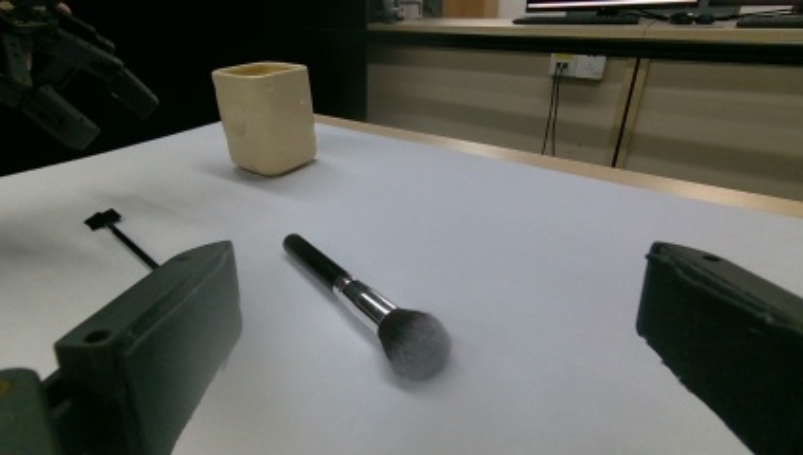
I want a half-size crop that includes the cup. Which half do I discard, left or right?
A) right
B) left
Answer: A
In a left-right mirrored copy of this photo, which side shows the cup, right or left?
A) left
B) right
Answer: B
